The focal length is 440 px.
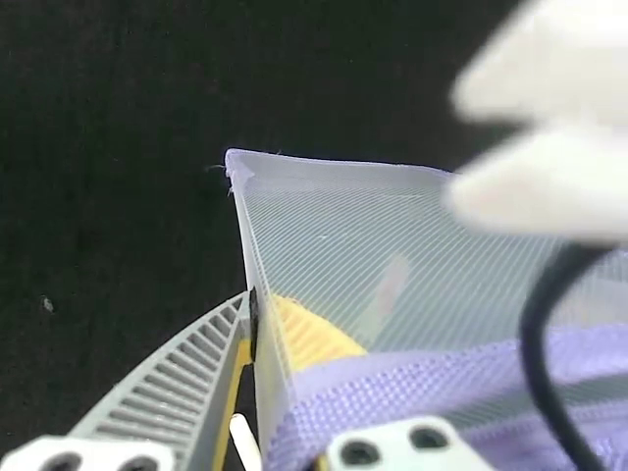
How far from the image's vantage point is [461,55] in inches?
12.79

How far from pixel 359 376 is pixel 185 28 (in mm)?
260

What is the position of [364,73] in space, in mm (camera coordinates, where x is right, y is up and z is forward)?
(34, 111, 305)

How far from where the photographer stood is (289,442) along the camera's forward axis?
0.082 metres

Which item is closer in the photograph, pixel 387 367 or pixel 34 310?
pixel 387 367

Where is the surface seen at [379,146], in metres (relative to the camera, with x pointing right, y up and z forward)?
(0.046, 0.063, 0.314)

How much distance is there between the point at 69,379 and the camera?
26.9cm

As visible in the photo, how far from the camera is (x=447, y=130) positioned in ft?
1.069

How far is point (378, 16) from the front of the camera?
302 millimetres

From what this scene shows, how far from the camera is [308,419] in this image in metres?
0.083

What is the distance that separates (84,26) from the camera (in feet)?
0.875

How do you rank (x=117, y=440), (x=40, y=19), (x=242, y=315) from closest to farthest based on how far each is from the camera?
(x=117, y=440), (x=242, y=315), (x=40, y=19)

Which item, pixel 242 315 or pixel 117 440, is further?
pixel 242 315

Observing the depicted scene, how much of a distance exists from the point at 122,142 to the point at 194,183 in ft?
0.161

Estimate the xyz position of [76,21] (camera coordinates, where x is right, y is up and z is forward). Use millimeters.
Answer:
(-143, 128, 266)

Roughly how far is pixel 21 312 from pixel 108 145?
4.39 inches

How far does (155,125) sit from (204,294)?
11.1cm

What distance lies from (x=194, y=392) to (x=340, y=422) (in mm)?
33

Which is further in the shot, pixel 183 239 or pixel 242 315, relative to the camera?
pixel 183 239

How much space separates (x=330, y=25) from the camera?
0.296 m

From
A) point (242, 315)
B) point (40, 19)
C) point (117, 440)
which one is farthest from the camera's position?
point (40, 19)

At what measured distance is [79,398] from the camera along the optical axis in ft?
0.889
